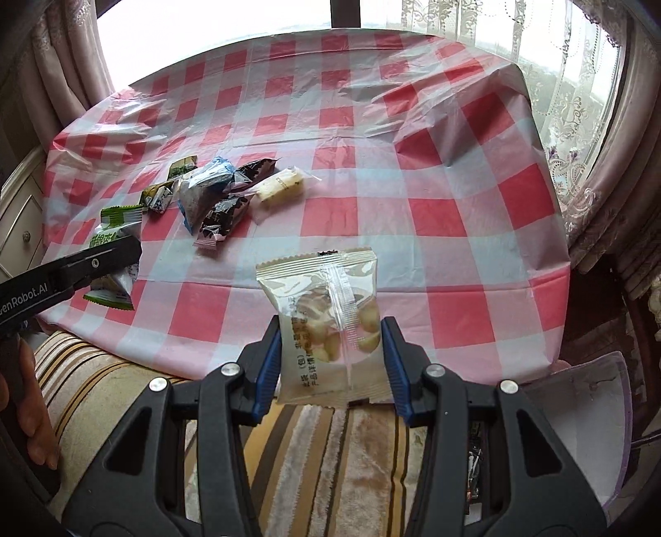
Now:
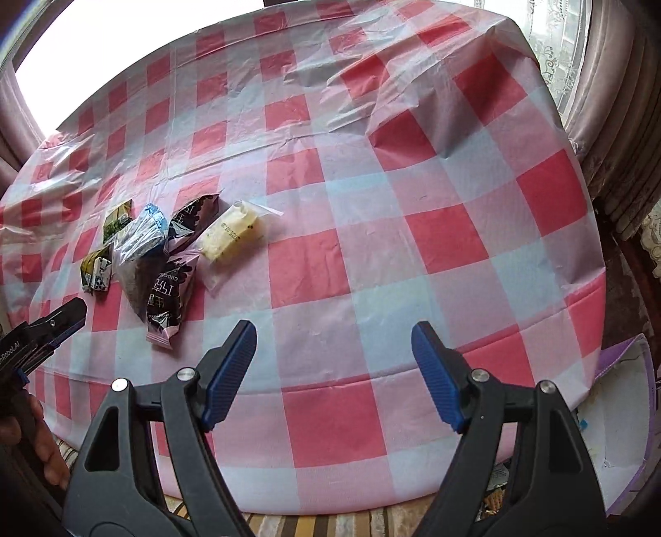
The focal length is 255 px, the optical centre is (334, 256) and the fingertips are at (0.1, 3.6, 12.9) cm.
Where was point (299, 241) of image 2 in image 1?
[328, 200]
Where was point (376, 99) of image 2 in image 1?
[405, 118]
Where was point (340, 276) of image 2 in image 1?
[353, 225]
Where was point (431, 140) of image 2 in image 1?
[439, 152]
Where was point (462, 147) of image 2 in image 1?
[461, 159]
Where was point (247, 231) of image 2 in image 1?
[294, 185]
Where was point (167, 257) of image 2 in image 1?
[226, 194]
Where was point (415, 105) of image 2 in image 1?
[432, 126]
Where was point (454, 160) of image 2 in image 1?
[454, 168]
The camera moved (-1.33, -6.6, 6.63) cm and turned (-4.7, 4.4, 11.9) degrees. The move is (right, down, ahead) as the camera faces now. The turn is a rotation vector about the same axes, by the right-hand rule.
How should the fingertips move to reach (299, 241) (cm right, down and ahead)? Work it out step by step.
In image 1: (328, 200)
Lens distortion: small
Corrected for the turn = (328, 200) rotated by (4.7, -4.4, -11.9) degrees = (294, 182)
Shift in y = 182 − 241 = -59 px
Pixels from centre = 182 − 256 = -74 px
Depth = (focal length × move down − pixels from centre × move ahead) / shift = (255 × (-6.6) − (-74) × 6.63) / (-59) = (-1683 − (-490.62)) / (-59) = -1192.38 / (-59) = 20.2 cm
Right of the camera = (x − centre x) × depth / focal length = (299 − 334) × 20.2 / 255 = -2.8 cm
Down from the camera = (y − centre y) × depth / focal length = (241 − 256) × 20.2 / 255 = -1.2 cm
From the fingertips = (right, down, depth) − fingertips = (-2.8, -1.2, 20.2) − (0.1, 3.6, 12.9) = (-2.9, -4.8, 7.3) cm
Is that point where the fingertips would close? no
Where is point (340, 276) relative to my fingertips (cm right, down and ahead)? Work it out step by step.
In image 1: (353, 225)
Lens distortion: small
Corrected for the turn = (353, 225) rotated by (4.7, -4.4, -11.9) degrees = (325, 202)
Shift in y = 202 − 276 = -74 px
Pixels from centre = 202 − 256 = -54 px
Depth = (focal length × move down − pixels from centre × move ahead) / shift = (255 × (-6.6) − (-54) × 6.63) / (-74) = (-1683 − (-358.02)) / (-74) = -1324.98 / (-74) = 17.9 cm
Right of the camera = (x − centre x) × depth / focal length = (340 − 334) × 17.9 / 255 = 0.4 cm
Down from the camera = (y − centre y) × depth / focal length = (276 − 256) × 17.9 / 255 = 1.4 cm
From the fingertips = (right, down, depth) − fingertips = (0.4, 1.4, 17.9) − (0.1, 3.6, 12.9) = (0.3, -2.2, 5.0) cm
Is that point where the fingertips would close? no
